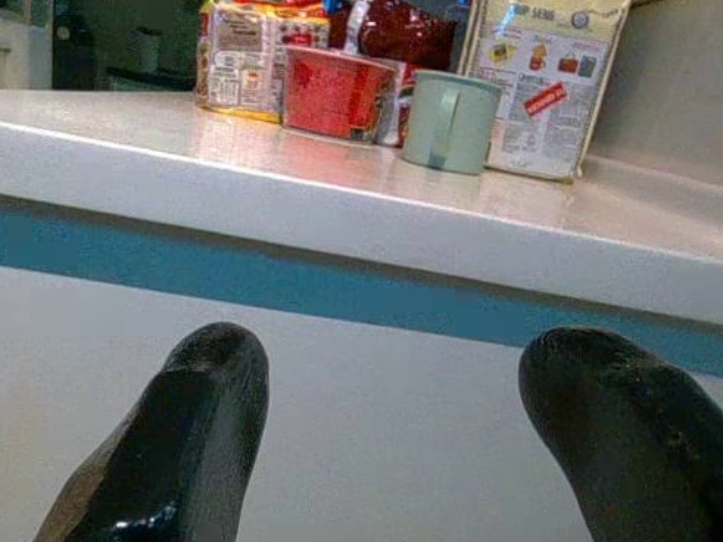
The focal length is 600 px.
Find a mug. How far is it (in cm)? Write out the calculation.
Location: (449, 120)
Edge pixels: (411, 114), (491, 132)
Span in pixels = √((491 - 411)² + (132 - 114)²) = 82 px
Physical span ≈ 7.5 cm
Distance = focal length · physical span / span in pixels = 600 · 7.5 / 82 = 54.9 cm
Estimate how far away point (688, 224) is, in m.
0.451
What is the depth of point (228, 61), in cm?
68.4
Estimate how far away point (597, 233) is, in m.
0.328
